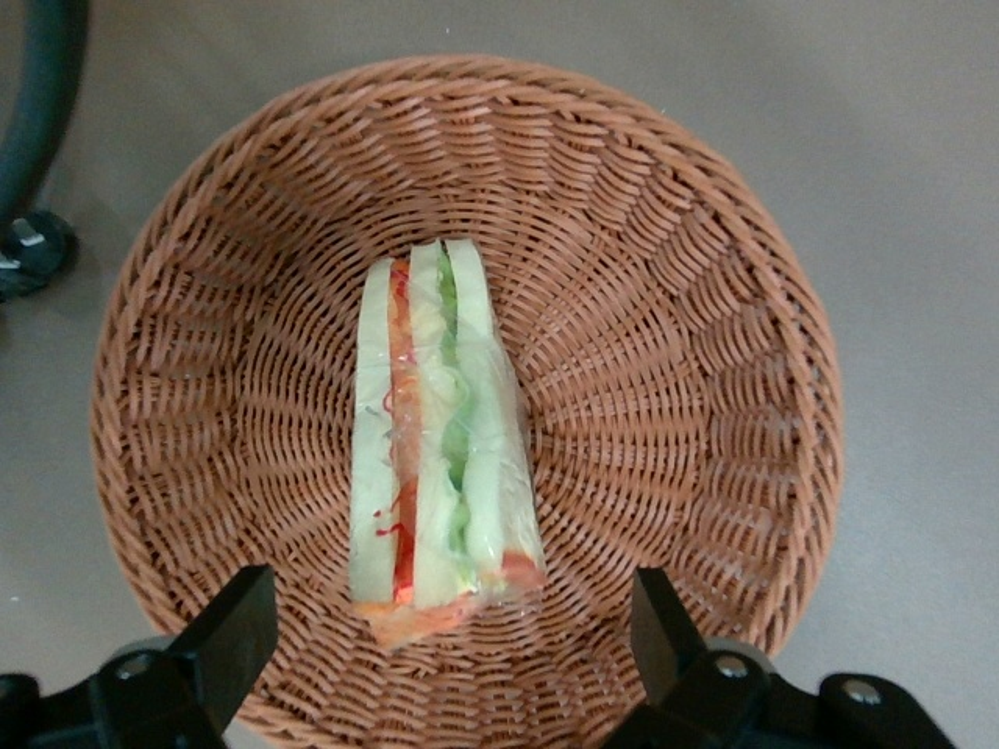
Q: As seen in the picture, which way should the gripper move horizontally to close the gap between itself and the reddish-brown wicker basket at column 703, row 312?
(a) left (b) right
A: (b)
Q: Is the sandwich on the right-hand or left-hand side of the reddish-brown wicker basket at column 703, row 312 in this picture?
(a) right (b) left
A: (b)
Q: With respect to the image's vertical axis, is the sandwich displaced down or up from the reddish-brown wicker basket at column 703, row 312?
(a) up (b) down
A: (b)
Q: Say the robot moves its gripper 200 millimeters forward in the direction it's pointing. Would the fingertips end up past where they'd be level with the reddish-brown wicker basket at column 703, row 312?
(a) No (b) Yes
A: (b)
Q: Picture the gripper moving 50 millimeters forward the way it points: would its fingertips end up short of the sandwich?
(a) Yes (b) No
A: (b)
